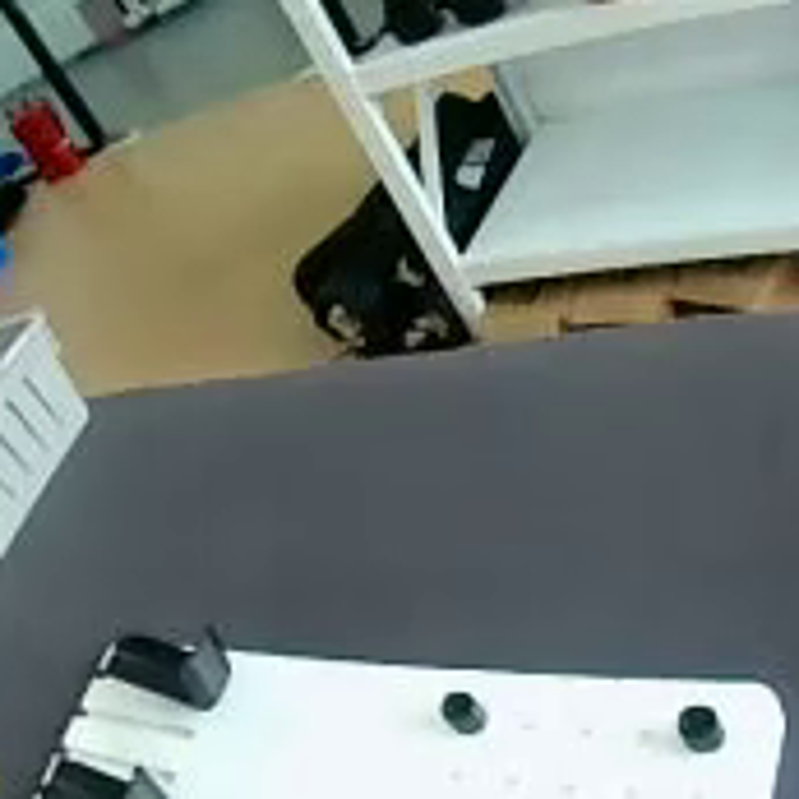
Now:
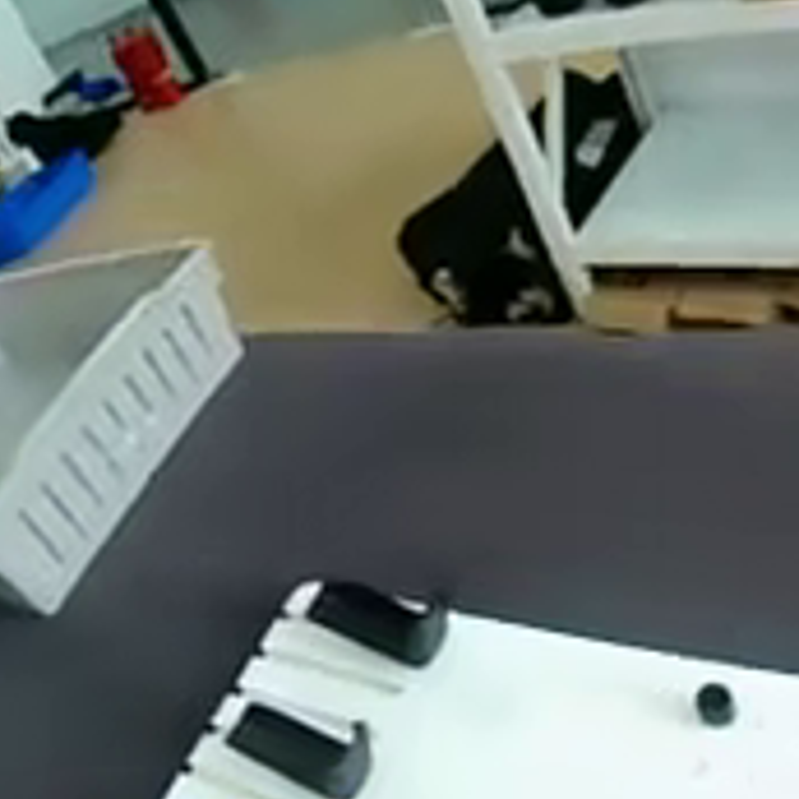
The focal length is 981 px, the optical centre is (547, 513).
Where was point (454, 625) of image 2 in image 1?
[235, 664]
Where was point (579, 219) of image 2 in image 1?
[464, 240]
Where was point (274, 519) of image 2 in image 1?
[104, 576]
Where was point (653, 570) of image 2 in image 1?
[424, 583]
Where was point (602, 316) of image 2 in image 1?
[496, 333]
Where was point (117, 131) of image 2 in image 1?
[23, 205]
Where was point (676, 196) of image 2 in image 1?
[559, 206]
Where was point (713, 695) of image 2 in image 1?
[458, 702]
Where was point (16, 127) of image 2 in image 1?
out of view
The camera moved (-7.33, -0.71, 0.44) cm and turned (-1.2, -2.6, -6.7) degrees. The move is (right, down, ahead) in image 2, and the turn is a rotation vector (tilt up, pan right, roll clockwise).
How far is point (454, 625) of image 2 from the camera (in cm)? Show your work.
Same point in image 1: (235, 664)
Lens distortion: too large to triangulate
Depth ≈ 37.7 cm
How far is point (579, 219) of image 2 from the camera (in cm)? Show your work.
Same point in image 1: (464, 240)
Lens distortion: too large to triangulate
Depth ≈ 176.3 cm
